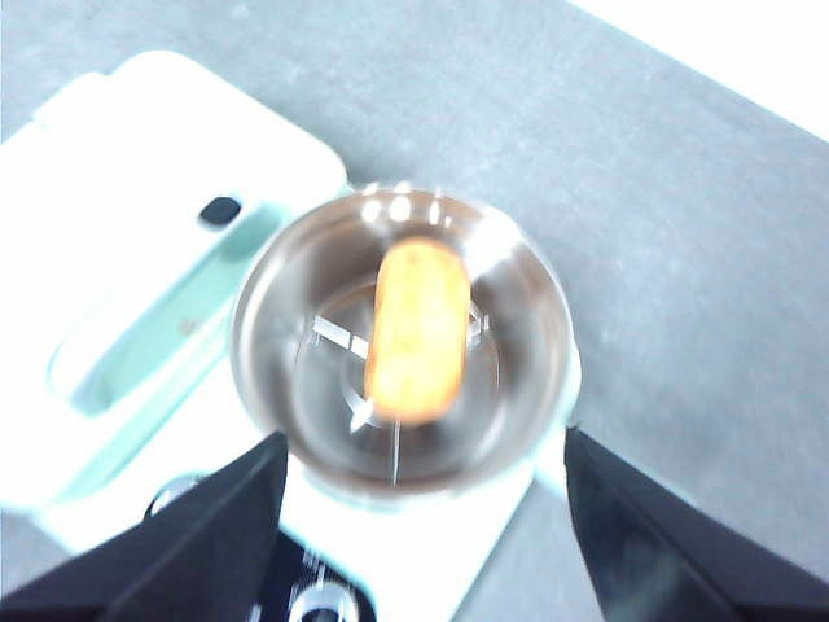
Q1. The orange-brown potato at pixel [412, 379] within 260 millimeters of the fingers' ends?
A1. yep

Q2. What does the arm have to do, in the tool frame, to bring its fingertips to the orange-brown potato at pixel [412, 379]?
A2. 6 millimeters to the left, 52 millimeters down, 129 millimeters forward

